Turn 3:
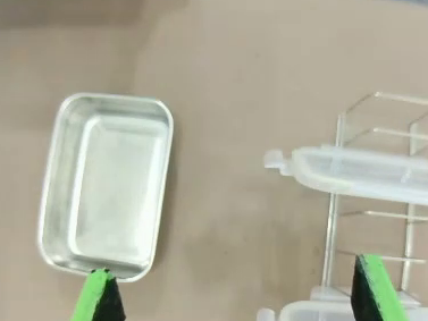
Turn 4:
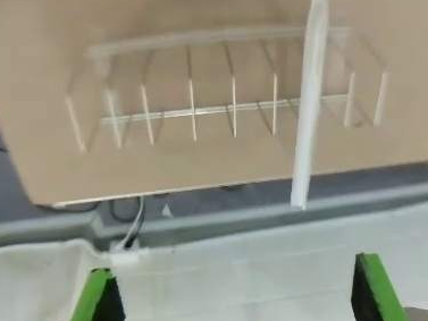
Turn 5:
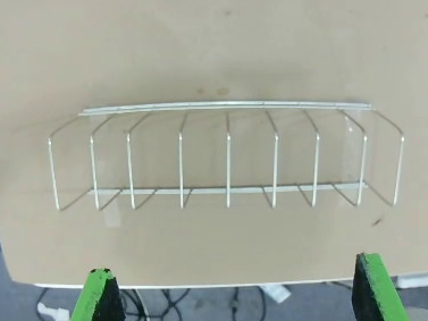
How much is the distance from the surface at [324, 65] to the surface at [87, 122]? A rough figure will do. 25 cm
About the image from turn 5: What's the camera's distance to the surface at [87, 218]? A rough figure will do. 45 cm
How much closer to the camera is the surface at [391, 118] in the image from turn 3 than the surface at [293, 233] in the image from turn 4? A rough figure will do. 131 cm
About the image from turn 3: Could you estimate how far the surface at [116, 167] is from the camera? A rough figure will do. 47 cm
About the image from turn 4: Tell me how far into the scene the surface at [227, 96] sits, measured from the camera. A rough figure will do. 48 cm
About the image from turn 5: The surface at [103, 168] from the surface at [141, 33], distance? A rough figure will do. 15 cm
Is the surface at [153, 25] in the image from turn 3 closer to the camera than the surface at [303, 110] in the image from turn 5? nope
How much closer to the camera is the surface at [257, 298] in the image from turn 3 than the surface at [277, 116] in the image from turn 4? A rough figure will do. 7 cm
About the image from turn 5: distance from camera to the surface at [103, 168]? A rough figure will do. 43 cm
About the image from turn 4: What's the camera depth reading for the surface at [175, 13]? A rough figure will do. 42 cm
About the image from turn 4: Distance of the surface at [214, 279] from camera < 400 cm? yep
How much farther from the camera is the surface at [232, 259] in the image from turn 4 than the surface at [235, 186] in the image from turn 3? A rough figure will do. 123 cm
